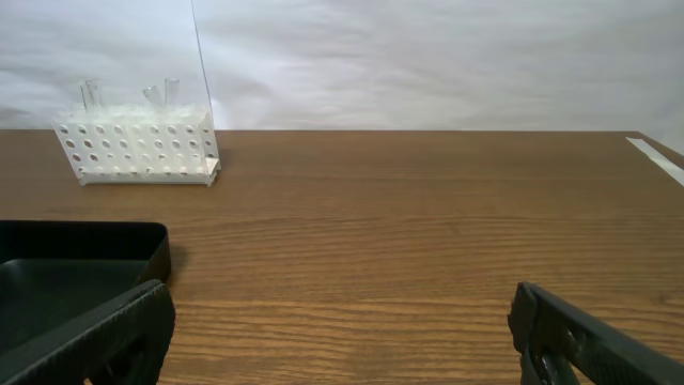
The left/right displacement of the rack at (x=136, y=143) relative to the tool tip is 26.0 centimeters left.
The z-distance from the camera to the rack at (x=136, y=143) is 43.2 centimeters.
